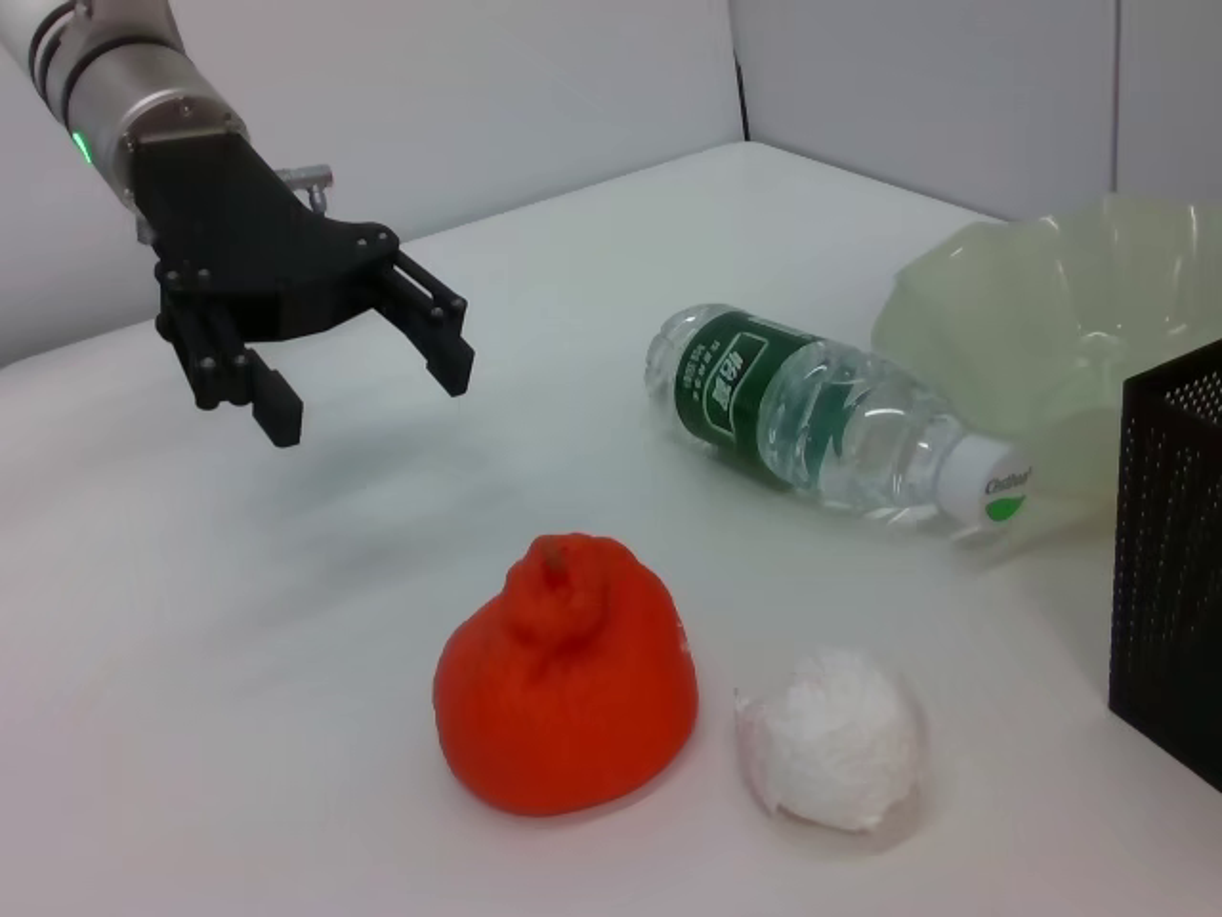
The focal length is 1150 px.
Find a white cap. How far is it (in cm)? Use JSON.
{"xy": [986, 472], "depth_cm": 39.6}
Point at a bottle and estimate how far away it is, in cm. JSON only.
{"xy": [821, 415], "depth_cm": 44.3}
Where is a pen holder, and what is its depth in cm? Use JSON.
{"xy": [1169, 507], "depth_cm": 29.4}
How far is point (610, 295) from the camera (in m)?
0.71
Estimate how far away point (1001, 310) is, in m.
0.55
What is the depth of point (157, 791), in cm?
39.5
